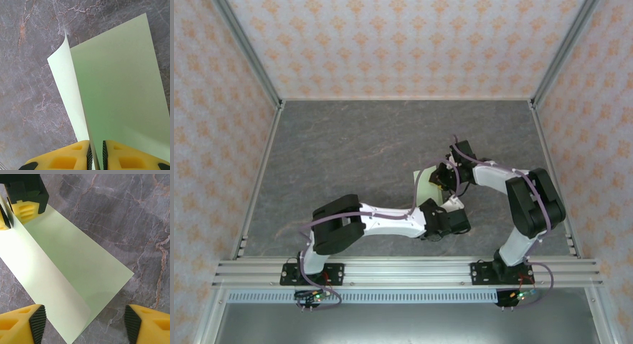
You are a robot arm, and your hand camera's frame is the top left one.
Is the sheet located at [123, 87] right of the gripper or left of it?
right
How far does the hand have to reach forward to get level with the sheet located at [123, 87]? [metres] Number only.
0.019
